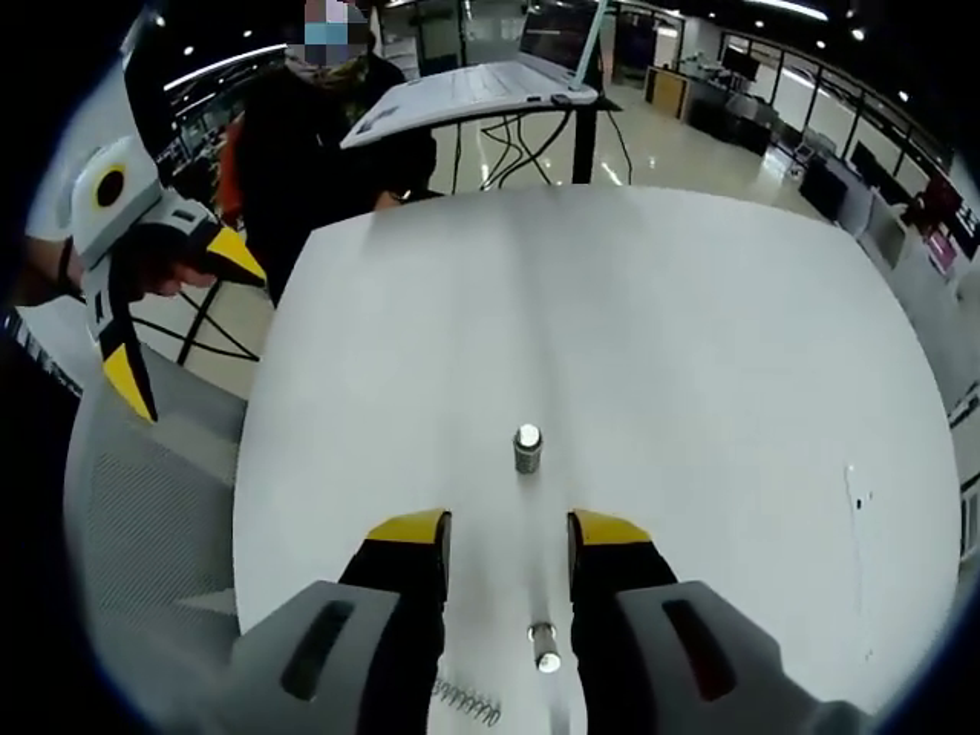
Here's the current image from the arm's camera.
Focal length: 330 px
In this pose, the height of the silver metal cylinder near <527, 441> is 2in.
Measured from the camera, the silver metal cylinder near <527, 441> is 6in away.
